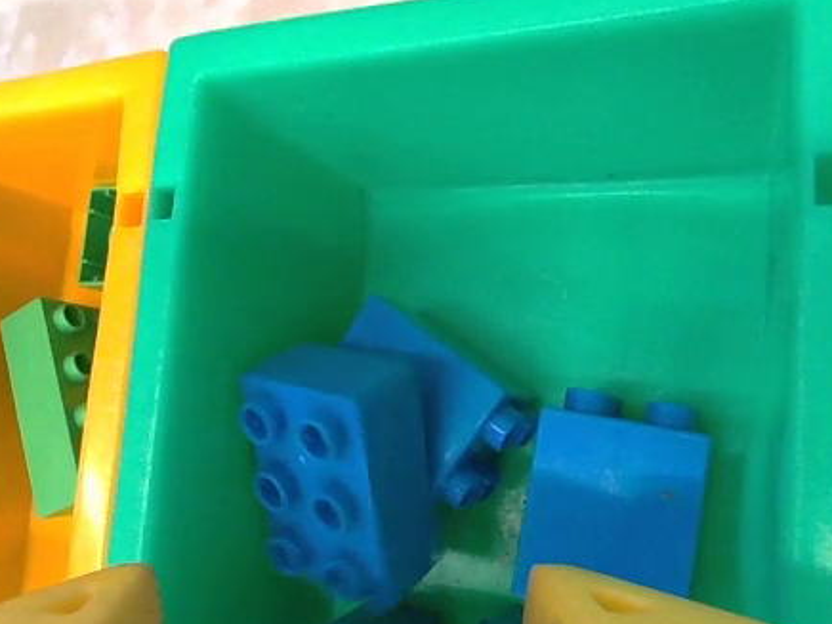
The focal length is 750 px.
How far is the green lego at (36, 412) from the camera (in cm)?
22.1
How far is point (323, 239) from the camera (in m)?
0.190
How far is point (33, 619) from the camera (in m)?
0.075
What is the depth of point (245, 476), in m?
0.161
